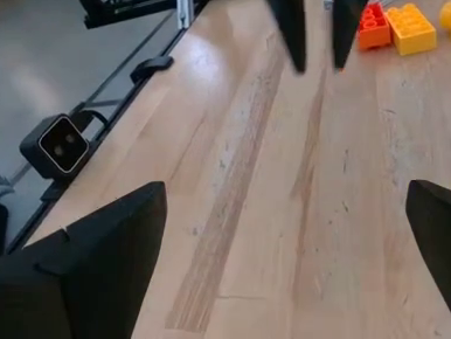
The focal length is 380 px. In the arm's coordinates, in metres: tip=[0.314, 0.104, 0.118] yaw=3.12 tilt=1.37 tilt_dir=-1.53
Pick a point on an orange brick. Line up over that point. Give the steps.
Orange brick: at (375, 23)
Where the gripper would land: below the image
Error right in the image ~ 0.096 m
Error up in the image ~ 0.288 m
Image right, in the arm's axes = (cos(yaw), sin(yaw)) = (cos(3.12), sin(3.12)) = (-1.000, 0.022)
Image up, in the arm's axes = (-sin(yaw), cos(yaw)) = (-0.022, -1.000)
Move = error right * image right + error up * image up = 0.096 * (-1.000, 0.022) + 0.288 * (-0.022, -1.000) = (-0.102, -0.286) m
Target = tip + move = (0.314, 0.104) + (-0.102, -0.286) = (0.212, -0.182) m
Length of the move = sqrt((-0.102)**2 + (-0.286)**2) = 0.304 m
Already lined up (within 0.02 m)? 0.304 >= 0.02, so no
